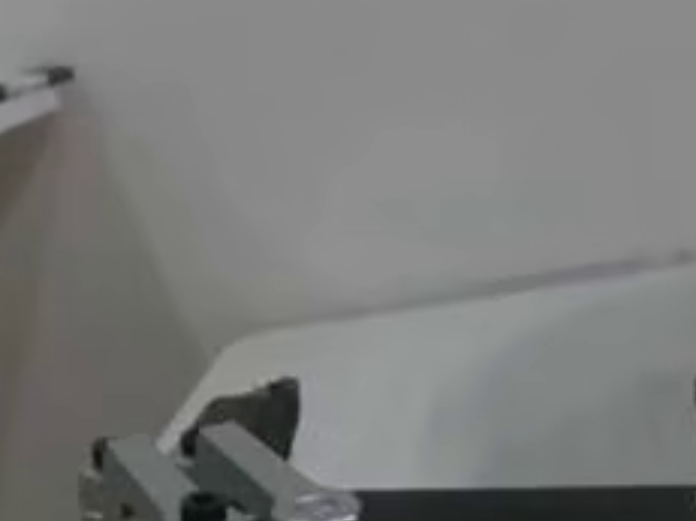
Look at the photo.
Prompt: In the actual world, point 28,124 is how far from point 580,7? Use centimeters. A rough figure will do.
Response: 42 centimeters.

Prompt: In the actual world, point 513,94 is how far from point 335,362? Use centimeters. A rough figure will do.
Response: 22 centimeters.

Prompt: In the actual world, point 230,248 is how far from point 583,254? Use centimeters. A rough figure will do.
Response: 26 centimeters.

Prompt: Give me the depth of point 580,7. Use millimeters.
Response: 639 millimeters.

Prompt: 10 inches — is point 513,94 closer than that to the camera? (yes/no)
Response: No.

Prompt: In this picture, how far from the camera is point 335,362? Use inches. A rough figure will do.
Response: 26 inches.

